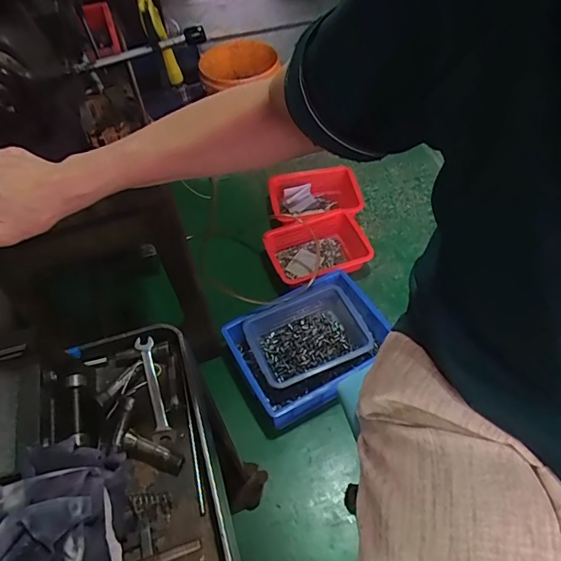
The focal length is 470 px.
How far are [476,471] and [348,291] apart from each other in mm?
1045

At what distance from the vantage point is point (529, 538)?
0.298 meters

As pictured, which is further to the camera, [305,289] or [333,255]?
[333,255]

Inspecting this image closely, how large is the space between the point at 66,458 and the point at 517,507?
0.314 metres

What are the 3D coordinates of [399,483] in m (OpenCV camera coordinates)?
(0.085, 0.145, 0.333)

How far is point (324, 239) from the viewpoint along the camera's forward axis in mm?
1591

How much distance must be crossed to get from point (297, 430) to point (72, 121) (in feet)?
2.935

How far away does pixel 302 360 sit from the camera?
1279 millimetres

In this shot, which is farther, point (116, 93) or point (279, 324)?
point (279, 324)

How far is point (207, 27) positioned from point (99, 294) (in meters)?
1.579

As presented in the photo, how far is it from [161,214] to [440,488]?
0.736m

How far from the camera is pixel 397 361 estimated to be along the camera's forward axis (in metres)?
0.394

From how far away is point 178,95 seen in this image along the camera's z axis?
2.405 ft

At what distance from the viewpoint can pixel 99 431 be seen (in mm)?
564

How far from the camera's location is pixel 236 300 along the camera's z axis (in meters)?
1.321

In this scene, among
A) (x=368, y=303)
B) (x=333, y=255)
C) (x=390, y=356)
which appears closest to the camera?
(x=390, y=356)

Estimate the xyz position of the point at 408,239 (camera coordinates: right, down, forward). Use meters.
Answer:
(0.446, -0.141, 1.617)

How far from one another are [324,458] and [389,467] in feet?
2.950

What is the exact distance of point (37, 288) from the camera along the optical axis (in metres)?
1.380

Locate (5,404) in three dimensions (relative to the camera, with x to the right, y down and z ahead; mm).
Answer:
(-253, 114, 429)

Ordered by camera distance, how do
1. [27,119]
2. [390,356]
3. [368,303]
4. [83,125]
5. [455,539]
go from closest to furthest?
[455,539]
[390,356]
[27,119]
[83,125]
[368,303]

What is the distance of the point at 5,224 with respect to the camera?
380 mm

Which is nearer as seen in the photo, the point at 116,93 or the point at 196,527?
the point at 196,527
